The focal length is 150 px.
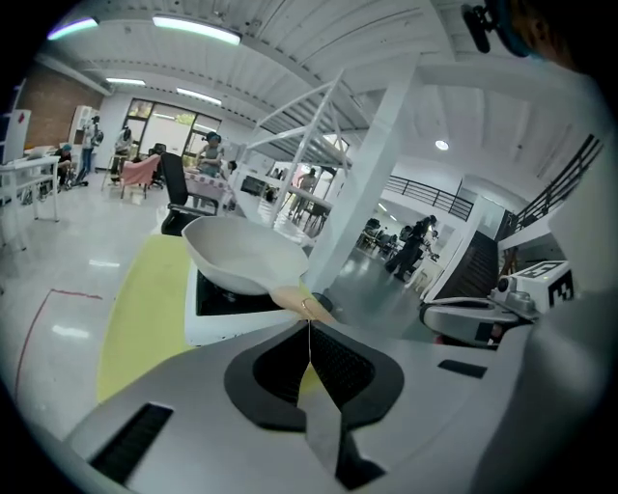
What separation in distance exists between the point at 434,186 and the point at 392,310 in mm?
5546

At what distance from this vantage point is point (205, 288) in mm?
292

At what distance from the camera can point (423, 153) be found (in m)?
4.349

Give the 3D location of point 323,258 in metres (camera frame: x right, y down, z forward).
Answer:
(0.127, 0.083, 1.194)

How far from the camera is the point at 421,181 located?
4614 millimetres

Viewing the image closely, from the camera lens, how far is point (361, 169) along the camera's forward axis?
0.986 m

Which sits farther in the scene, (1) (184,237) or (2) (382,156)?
(2) (382,156)

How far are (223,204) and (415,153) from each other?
7.052 meters

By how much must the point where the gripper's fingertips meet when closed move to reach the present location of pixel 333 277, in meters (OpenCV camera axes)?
(0.237, 0.223, 1.239)

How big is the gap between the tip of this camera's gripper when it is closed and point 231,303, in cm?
27.5

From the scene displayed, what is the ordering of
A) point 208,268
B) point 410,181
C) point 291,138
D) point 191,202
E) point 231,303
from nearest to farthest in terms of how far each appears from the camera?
1. point 208,268
2. point 231,303
3. point 291,138
4. point 191,202
5. point 410,181

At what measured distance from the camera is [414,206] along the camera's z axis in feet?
15.852

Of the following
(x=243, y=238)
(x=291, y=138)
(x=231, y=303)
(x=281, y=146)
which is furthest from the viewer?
(x=281, y=146)

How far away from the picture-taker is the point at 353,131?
124.8 centimetres

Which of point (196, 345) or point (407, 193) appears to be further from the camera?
point (407, 193)

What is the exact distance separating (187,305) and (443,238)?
6.422 metres

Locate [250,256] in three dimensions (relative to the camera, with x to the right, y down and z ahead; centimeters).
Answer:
(-17.7, 2.5, 43.7)

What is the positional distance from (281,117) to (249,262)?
2.020 metres

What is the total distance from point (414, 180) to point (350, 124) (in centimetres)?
550.1

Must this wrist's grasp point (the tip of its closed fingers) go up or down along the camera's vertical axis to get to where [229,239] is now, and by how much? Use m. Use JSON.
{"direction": "up", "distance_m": 0.078}

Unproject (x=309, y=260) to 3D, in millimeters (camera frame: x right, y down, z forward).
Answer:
(17, 115, 1298)

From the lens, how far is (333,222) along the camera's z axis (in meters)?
1.142

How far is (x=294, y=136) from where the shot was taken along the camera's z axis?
37.95 inches

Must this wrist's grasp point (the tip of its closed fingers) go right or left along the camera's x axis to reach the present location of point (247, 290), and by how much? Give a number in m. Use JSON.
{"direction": "left", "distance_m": 0.122}

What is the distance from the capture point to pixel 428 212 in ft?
14.670

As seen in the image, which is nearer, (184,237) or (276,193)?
(184,237)

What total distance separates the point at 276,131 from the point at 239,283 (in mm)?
2715
